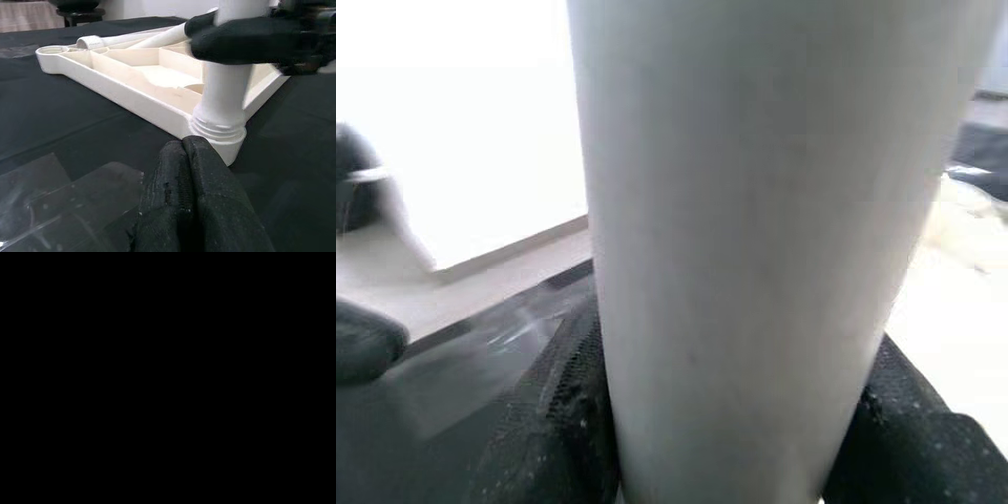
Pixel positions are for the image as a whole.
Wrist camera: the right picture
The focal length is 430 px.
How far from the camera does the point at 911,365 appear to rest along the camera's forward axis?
0.208 feet

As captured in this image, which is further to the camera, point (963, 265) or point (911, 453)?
point (963, 265)

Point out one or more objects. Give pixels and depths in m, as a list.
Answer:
- leg (756, 210): 0.044 m

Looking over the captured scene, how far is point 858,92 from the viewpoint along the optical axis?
0.038 m

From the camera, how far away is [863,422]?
59mm

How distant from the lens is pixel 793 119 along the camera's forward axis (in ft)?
0.130

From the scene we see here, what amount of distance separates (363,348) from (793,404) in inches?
6.91

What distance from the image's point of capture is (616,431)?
2.51 inches

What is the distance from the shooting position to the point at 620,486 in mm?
68

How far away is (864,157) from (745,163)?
0.012m

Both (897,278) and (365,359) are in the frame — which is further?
(365,359)

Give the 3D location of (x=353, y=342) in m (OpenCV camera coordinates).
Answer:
(-0.120, 0.035, 0.164)

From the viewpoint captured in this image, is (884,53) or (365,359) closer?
(884,53)

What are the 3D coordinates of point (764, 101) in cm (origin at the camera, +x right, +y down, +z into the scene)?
(0.9, -1.4, 3.9)

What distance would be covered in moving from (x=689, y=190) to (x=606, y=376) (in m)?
0.033

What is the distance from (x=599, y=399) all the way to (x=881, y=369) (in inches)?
1.63

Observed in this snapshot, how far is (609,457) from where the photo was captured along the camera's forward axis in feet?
0.209

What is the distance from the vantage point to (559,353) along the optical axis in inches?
2.58
